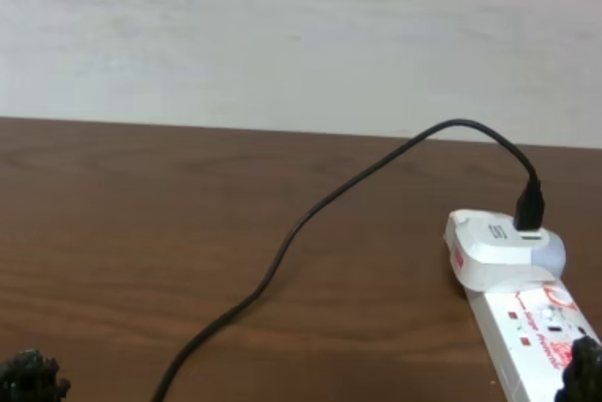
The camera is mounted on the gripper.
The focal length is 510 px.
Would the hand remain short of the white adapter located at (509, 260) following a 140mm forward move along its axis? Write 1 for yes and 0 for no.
1
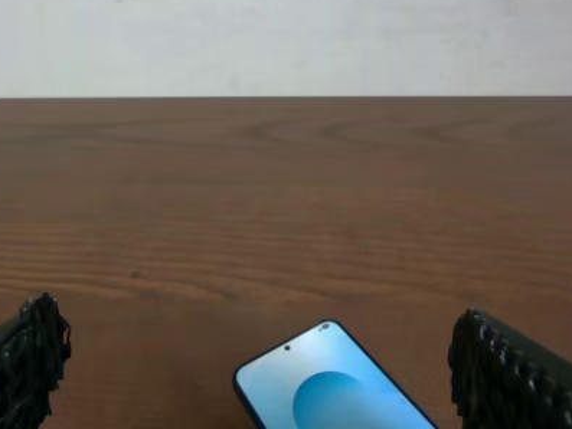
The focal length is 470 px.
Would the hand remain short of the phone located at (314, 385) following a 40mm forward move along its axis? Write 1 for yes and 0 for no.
1
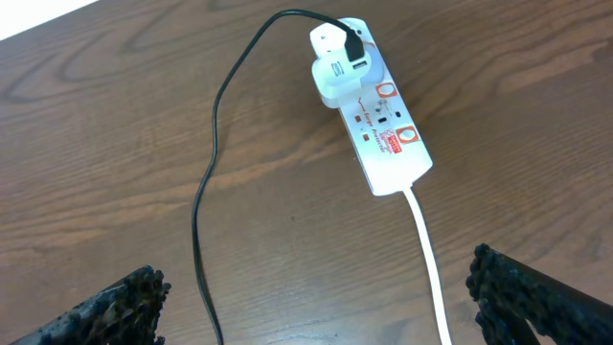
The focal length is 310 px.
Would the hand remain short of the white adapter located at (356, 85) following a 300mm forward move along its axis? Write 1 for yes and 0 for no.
0
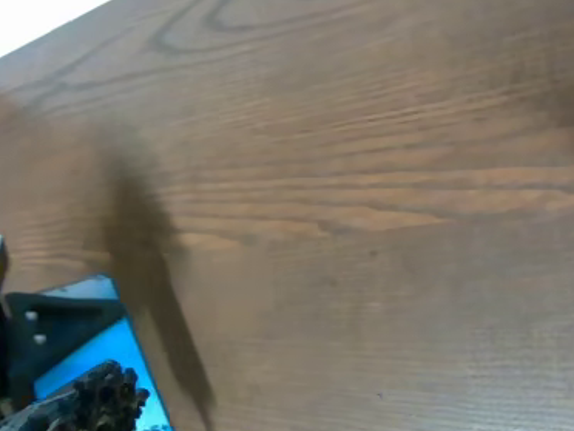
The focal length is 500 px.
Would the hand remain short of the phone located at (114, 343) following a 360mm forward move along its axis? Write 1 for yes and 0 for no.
0
